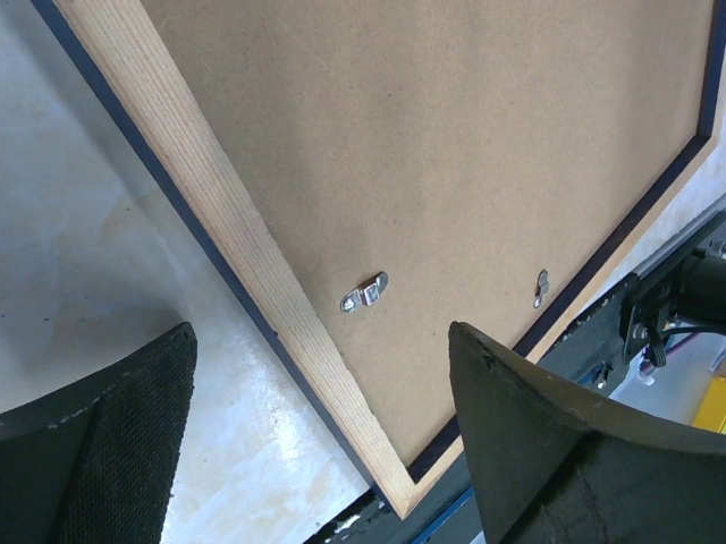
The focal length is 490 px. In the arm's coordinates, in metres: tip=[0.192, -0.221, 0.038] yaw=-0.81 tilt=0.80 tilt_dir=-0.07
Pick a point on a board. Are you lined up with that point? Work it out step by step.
Board: pixel (436, 142)
Spot straight below the gripper: (290, 315)
Gap right in the picture ≈ 0.069 m
Gap up in the picture ≈ 0.051 m
Picture right, in the arm's axes = (cos(yaw), sin(yaw)) = (cos(-0.81), sin(-0.81)) = (0.689, -0.724)
Picture up, in the arm's axes = (-sin(yaw), cos(yaw)) = (0.724, 0.689)
Move = gap right × picture right + gap up × picture up = 0.069 × (0.689, -0.724) + 0.051 × (0.724, 0.689) = (0.084, -0.015) m
New position = tip + move = (0.192, -0.221) + (0.084, -0.015) = (0.276, -0.236) m
Distance to move = √(0.084² + (-0.015)²) = 0.085 m
Lined up (within 0.02 m)? 0.085 ≥ 0.02, so no
